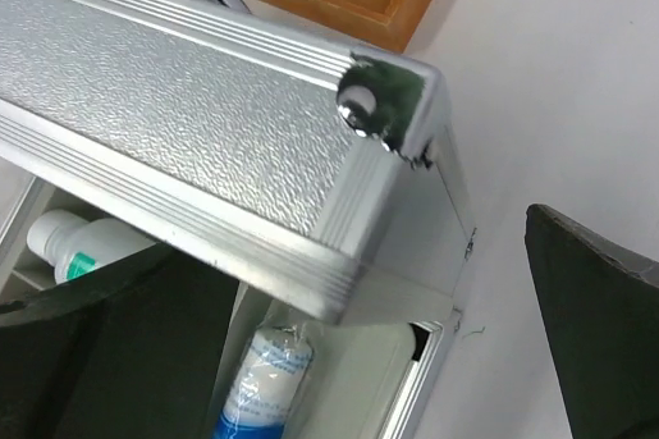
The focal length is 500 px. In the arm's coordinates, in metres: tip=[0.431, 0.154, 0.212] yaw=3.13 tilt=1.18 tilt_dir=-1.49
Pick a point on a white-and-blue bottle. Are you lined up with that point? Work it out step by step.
White-and-blue bottle: at (247, 431)
Where the gripper would land if lowered straight down: (447, 262)
Error right in the image ≈ -0.094 m
Error up in the image ≈ -0.089 m
Image right, in the arm's axes = (cos(yaw), sin(yaw)) = (cos(3.13), sin(3.13)) = (-1.000, 0.012)
Image up, in the arm's axes = (-sin(yaw), cos(yaw)) = (-0.012, -1.000)
Move = error right · image right + error up · image up = -0.094 · (-1.000, 0.012) + (-0.089) · (-0.012, -1.000) = (0.095, 0.088) m
Goal = tip + move = (0.431, 0.154) + (0.095, 0.088) = (0.526, 0.242) m
Distance to move = √(0.095² + 0.088²) = 0.129 m
Lined up (within 0.02 m)? 0.129 ≥ 0.02, so no
